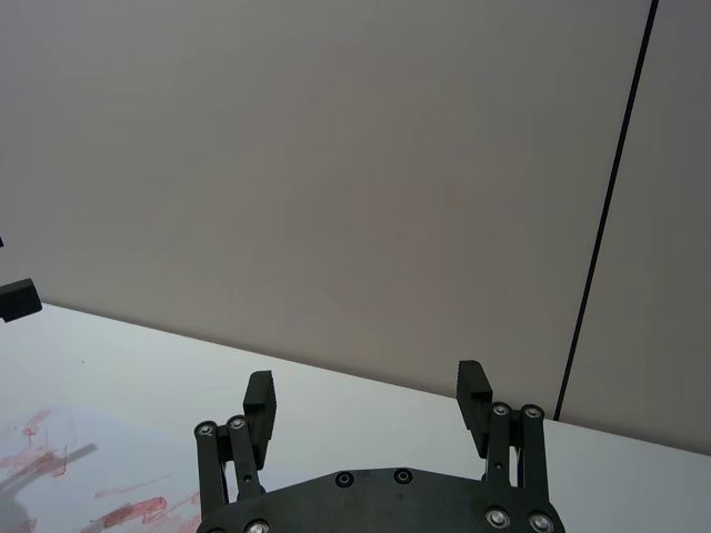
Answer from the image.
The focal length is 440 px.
### depth check: the spot at (122,199) beyond the spot at (587,484)?
yes

### Find the depth of the spot at (427,131). Tell me briefly.
0.36 meters.

### In three-dimensional space, how far apart are the spot at (122,199) and the spot at (416,443)? Tell me briefly.
Approximately 0.42 meters.

### Find the distance between the spot at (311,166) and the camera. Tell me briefly.
0.41 meters or so.

### Depth reading at the spot at (166,413)? Tell me briefly.
0.42 meters, roughly.

### i need the depth for the spot at (496,51)
Tell me briefly.
Estimated at 0.33 meters.

### What's the depth to the spot at (416,443)? Tell me briefly.
0.40 meters, roughly.

